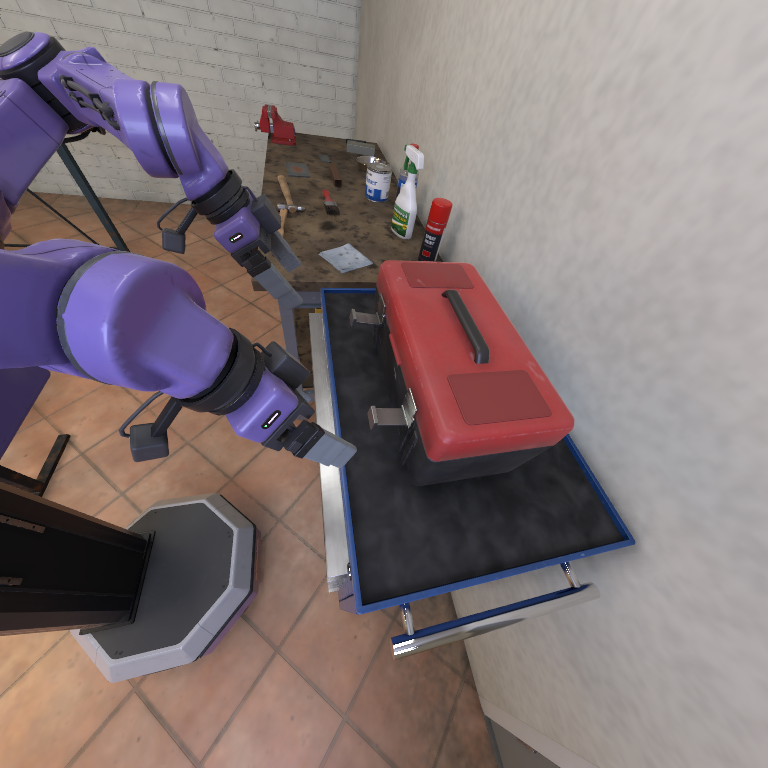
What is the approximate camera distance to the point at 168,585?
90.5cm

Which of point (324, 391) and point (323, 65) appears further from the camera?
point (323, 65)

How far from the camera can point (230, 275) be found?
2250mm

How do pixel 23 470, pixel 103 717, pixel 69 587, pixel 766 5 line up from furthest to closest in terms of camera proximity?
pixel 23 470 > pixel 103 717 > pixel 69 587 > pixel 766 5

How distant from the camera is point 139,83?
10.91 inches

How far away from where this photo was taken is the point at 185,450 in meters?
1.403

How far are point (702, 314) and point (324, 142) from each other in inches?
79.54

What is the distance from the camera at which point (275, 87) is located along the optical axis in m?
2.272

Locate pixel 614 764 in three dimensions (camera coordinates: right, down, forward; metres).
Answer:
(0.429, 0.709, 0.541)

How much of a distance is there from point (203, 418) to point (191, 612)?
0.894 meters

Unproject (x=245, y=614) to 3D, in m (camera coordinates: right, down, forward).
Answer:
(-0.515, 0.857, 1.079)

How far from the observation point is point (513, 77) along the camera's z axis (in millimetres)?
671

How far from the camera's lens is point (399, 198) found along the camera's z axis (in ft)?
3.456

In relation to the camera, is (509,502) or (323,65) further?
(323,65)

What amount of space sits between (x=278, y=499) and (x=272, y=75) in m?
3.047

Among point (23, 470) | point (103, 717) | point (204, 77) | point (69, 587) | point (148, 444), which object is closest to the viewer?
point (148, 444)

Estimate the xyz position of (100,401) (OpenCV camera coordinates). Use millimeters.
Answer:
(-1454, 90, 1488)

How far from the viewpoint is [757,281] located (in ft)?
1.078

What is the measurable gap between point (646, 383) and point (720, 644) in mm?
351

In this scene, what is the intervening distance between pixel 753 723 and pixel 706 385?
416mm

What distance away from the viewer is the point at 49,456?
1.282 meters

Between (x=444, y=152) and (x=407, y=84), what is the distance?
0.613 m

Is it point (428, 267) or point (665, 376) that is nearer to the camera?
point (665, 376)
